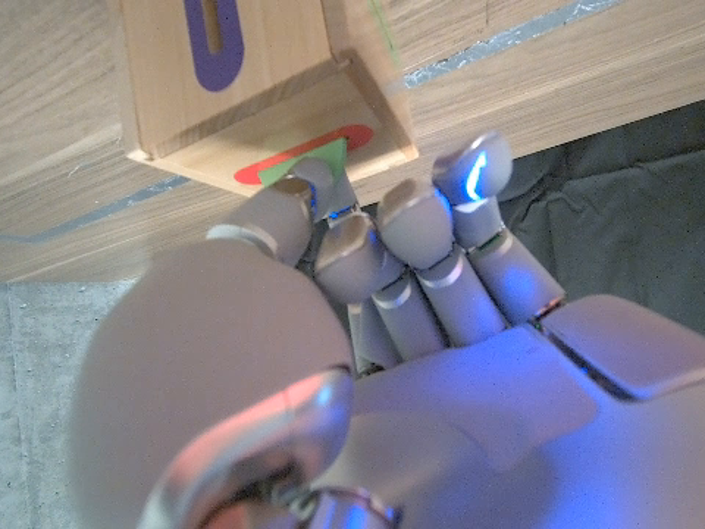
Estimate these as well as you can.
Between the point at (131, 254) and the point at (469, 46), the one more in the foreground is the point at (469, 46).
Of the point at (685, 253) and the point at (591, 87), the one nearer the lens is the point at (591, 87).
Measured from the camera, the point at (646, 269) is 422 millimetres away.
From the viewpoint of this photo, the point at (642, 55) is 274 millimetres away.
